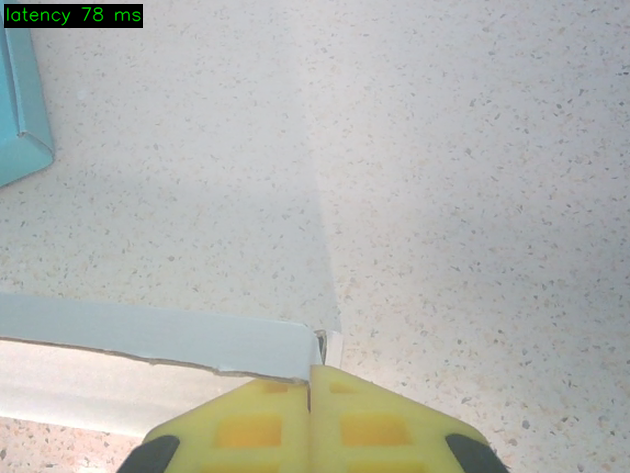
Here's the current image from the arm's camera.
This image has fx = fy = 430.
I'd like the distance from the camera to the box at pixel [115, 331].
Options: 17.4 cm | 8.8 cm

8.8 cm

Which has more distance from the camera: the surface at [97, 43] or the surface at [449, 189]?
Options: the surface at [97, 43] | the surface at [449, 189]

the surface at [97, 43]

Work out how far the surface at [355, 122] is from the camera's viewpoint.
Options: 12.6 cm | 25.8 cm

25.8 cm

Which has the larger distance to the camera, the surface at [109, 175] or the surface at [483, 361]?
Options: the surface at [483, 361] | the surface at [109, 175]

the surface at [109, 175]

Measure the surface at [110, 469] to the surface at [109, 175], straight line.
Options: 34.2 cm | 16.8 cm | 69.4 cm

16.8 cm

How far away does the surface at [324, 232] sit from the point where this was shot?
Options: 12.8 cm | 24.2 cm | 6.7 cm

24.2 cm

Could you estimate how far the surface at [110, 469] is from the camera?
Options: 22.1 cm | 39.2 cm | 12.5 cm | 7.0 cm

22.1 cm

